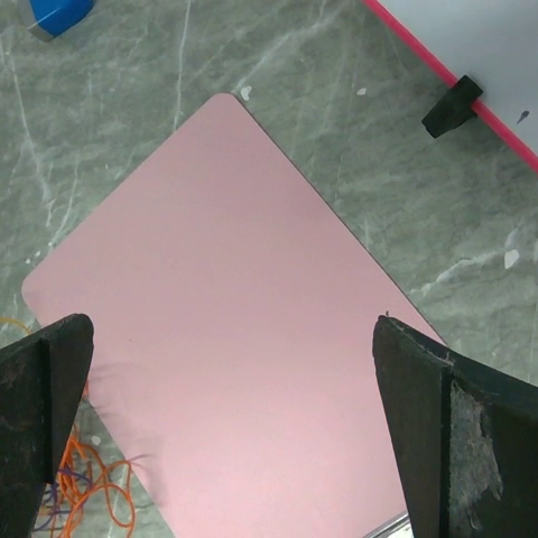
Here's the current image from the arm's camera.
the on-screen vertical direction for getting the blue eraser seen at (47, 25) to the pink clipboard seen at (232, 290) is down
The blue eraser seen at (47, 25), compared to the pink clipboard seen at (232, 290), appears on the left side in the image.
